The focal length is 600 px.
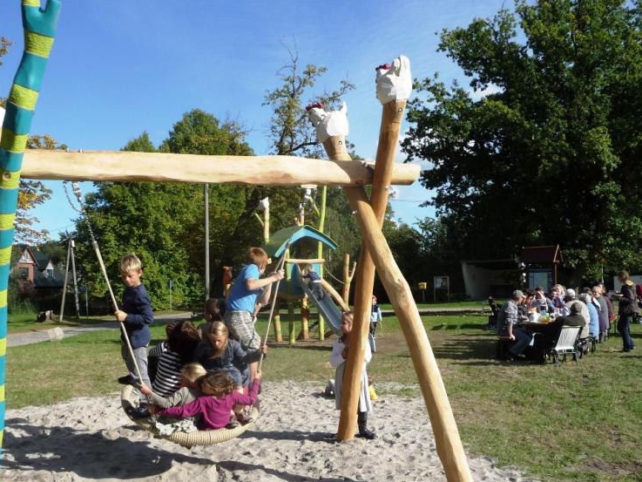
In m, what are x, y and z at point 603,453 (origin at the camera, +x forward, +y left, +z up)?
(5.16, -2.41, -1.81)

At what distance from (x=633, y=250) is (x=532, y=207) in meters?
6.44

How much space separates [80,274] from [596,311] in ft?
105

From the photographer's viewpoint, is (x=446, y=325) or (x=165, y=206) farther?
(x=165, y=206)

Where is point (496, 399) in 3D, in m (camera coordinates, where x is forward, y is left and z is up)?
(7.40, -2.15, -1.95)

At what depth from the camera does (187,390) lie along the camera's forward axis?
4.75 metres

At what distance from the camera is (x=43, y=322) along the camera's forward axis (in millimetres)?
26837

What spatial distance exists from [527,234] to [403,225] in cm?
2431

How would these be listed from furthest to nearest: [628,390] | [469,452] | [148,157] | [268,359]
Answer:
[268,359] → [628,390] → [469,452] → [148,157]

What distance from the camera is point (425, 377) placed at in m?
3.99

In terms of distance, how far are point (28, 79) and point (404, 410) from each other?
518cm

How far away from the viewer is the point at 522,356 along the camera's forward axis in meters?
10.8

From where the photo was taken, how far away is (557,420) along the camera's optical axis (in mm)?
6343

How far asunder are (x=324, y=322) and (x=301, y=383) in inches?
256

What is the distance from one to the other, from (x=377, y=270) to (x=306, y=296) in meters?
10.3

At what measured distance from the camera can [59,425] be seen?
6170mm

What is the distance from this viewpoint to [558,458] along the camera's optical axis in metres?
5.01

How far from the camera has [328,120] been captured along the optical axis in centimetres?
517

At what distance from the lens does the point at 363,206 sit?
469 centimetres

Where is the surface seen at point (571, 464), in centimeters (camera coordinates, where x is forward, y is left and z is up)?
(488, -202, -180)

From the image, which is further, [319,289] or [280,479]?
[319,289]

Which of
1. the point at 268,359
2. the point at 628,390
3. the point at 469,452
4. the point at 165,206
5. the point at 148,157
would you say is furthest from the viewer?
the point at 165,206

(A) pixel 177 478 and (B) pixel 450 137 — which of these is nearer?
(A) pixel 177 478
